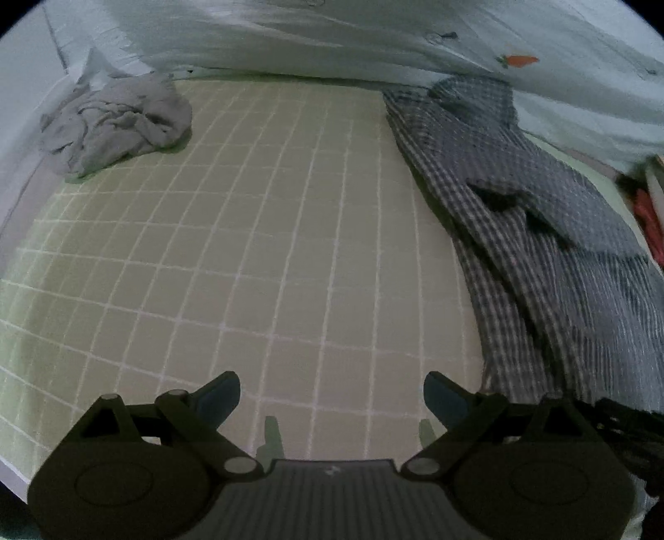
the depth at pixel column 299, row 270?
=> 25.0 cm
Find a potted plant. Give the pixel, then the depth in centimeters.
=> not visible
